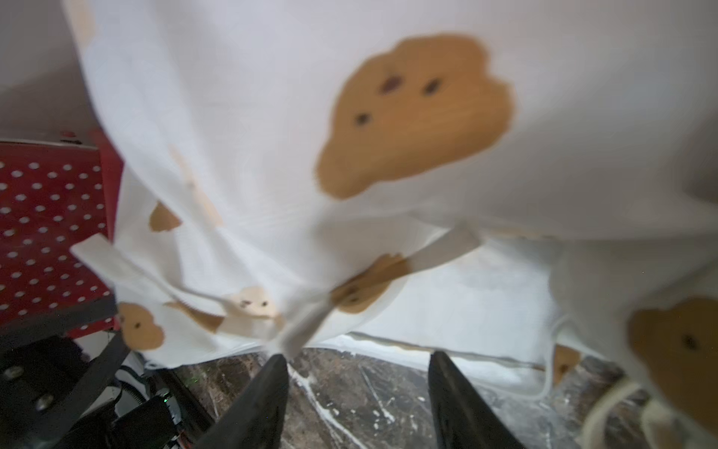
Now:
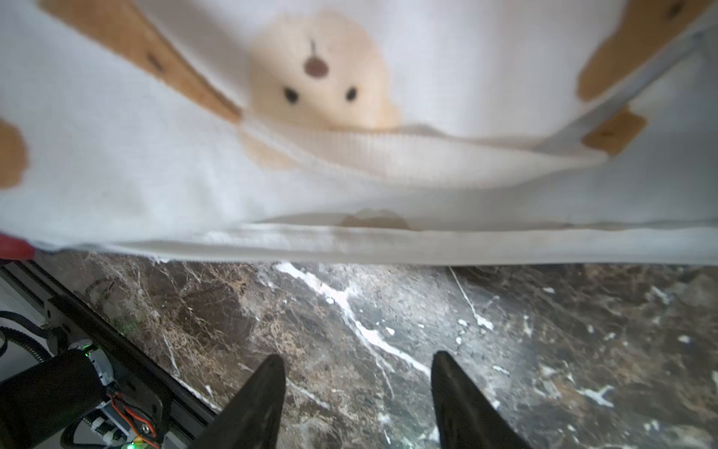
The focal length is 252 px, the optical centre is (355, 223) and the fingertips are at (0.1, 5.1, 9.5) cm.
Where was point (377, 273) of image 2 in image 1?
[324, 369]
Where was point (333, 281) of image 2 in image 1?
[300, 370]
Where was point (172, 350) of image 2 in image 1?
[215, 403]
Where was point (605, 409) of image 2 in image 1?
out of view
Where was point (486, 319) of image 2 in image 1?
[389, 413]
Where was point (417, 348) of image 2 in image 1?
[353, 427]
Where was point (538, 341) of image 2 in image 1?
[422, 435]
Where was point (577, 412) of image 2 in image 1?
out of view
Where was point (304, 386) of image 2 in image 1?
[292, 443]
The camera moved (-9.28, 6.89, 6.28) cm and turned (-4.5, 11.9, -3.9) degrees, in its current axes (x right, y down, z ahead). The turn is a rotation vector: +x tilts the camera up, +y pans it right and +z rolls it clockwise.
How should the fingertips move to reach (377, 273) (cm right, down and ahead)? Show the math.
Match in image 1: (324, 369)
Lens distortion: small
With the camera's turn undone = (324, 369) rotated by (4.5, -11.9, 3.9) degrees = (262, 346)
Parallax in x = 262 − 377 = -115 px
Pixels from centre = 262 − 355 = -93 px
Depth = (focal length × move right − pixels from centre × move ahead) ÷ parallax = (252 × (-9.28) − (-93) × 6.28) ÷ (-115) = (-2338.56 − (-584.04)) ÷ (-115) = -1754.52 ÷ (-115) = 15.3 cm
Right of the camera ≈ 1.3 cm
Down from the camera ≈ 2.8 cm
From the fingertips = (right, down, depth) − fingertips = (1.3, 2.8, 15.3) − (0.1, 5.1, 9.5) = (1.2, -2.3, 5.8) cm
Between the fingers? no
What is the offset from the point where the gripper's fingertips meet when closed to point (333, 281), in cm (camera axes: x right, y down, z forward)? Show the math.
Match in image 1: (300, 370)
Lens distortion: small
With the camera's turn undone = (300, 370) rotated by (4.5, -11.9, 3.9) degrees = (236, 348)
Parallax in x = 236 − 333 = -97 px
Pixels from centre = 236 − 355 = -119 px
Depth = (focal length × move right − pixels from centre × move ahead) ÷ parallax = (252 × (-9.28) − (-119) × 6.28) ÷ (-97) = (-2338.56 − (-747.32)) ÷ (-97) = -1591.24 ÷ (-97) = 16.4 cm
Right of the camera ≈ -1.4 cm
Down from the camera ≈ 3.5 cm
From the fingertips = (right, down, depth) − fingertips = (-1.4, 3.5, 16.4) − (0.1, 5.1, 9.5) = (-1.5, -1.6, 6.9) cm
Between the fingers? no
